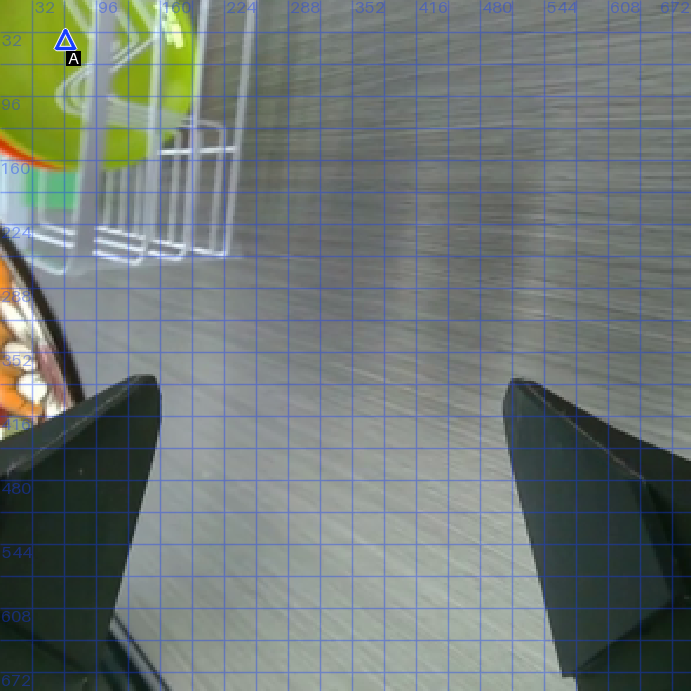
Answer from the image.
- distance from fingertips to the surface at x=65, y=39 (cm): 37
